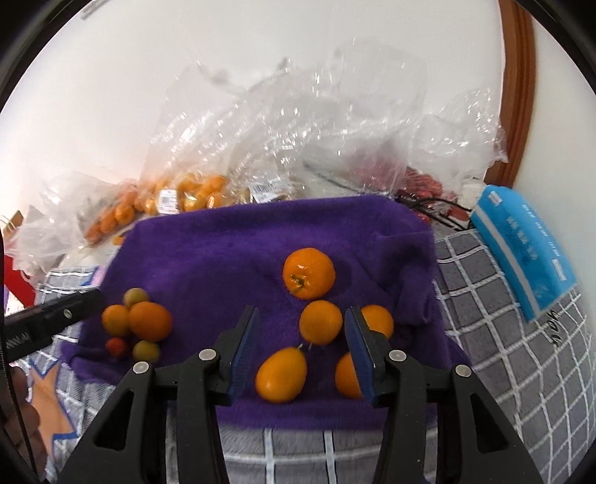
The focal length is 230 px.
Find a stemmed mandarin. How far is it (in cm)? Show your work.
Location: (308, 274)
Endpoints: (289, 255), (327, 292)
Span in pixels = sqrt((327 - 289)^2 + (292 - 255)^2) = 53 px
Real span ≈ 4.3 cm
Depth = focal length * real span / span in pixels = 230 * 4.3 / 53 = 18.7 cm
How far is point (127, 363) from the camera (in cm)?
15.1
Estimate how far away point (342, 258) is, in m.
0.223
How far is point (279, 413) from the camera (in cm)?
10.9
